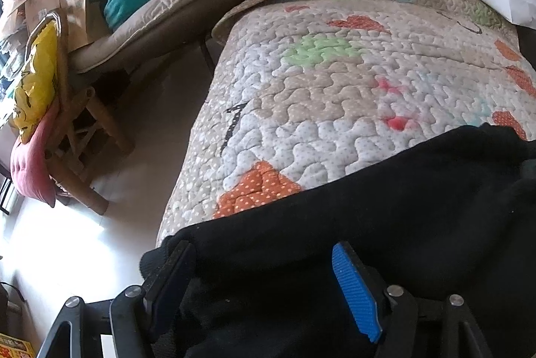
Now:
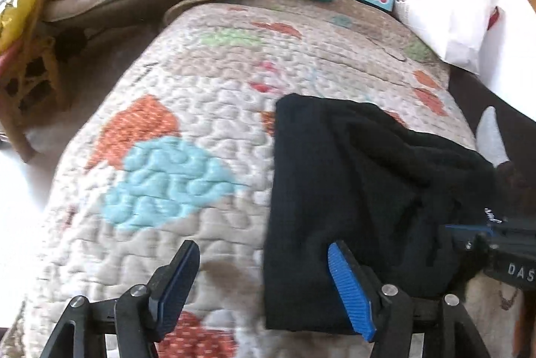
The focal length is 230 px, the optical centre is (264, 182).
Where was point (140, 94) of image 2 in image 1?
[245, 162]
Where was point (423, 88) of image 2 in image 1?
[511, 65]
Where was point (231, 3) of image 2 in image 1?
[283, 2]
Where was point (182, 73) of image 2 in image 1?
[290, 119]
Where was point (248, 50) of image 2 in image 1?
[350, 64]
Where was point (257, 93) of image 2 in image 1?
[396, 134]
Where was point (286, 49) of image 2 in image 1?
[383, 51]
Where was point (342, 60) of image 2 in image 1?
[438, 51]
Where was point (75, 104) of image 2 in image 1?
[140, 144]
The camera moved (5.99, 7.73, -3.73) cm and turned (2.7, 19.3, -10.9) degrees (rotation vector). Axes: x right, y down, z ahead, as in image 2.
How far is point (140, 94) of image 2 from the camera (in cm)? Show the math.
Match in image 1: (245, 162)
Lens distortion: too large to triangulate
Depth by eye ≈ 20.5 cm
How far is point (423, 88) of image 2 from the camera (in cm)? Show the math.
Match in image 1: (511, 65)
Lens distortion: too large to triangulate
Depth by eye ≈ 36.5 cm
